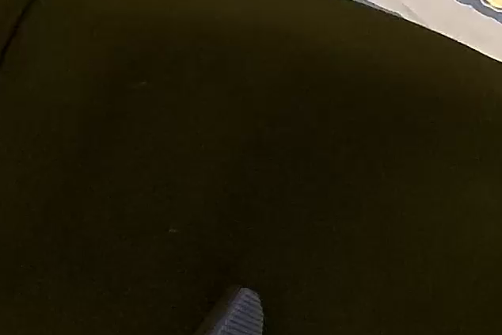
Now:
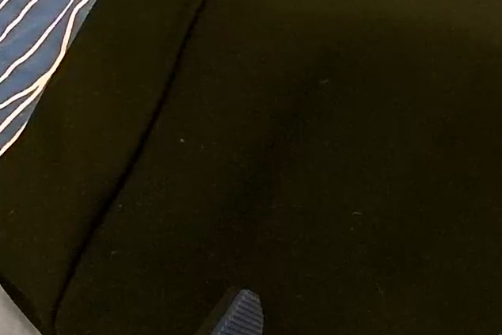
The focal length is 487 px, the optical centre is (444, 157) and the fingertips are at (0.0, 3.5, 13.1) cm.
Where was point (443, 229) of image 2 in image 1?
[264, 243]
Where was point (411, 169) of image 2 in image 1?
[231, 179]
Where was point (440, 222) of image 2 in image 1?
[262, 235]
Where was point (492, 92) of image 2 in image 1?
[319, 99]
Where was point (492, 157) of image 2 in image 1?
[317, 167]
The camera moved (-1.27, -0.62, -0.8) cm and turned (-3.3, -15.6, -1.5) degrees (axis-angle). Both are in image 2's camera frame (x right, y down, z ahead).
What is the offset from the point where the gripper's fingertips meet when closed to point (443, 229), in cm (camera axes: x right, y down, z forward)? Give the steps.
Match in image 1: (264, 243)
Lens distortion: too large to triangulate
Depth ≈ 14.1 cm
Right of the camera = (x - centre x) × depth / focal length = (443 - 444) × 14.1 / 487 = 0.0 cm
Down from the camera = (y - centre y) × depth / focal length = (229 - 157) × 14.1 / 487 = 2.1 cm
Offset = (right, down, depth) - fingertips = (0.0, 2.1, 14.1) - (0.0, 3.5, 13.1) = (0.0, -1.4, 1.0) cm
Between the fingers? maybe
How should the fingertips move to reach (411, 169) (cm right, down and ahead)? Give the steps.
Match in image 1: (231, 179)
Lens distortion: too large to triangulate
Depth ≈ 14.5 cm
Right of the camera = (x - centre x) × depth / focal length = (411 - 444) × 14.5 / 487 = -1.0 cm
Down from the camera = (y - centre y) × depth / focal length = (169 - 157) × 14.5 / 487 = 0.4 cm
Offset = (right, down, depth) - fingertips = (-1.0, 0.4, 14.5) - (0.0, 3.5, 13.1) = (-1.0, -3.1, 1.4) cm
Between the fingers? no
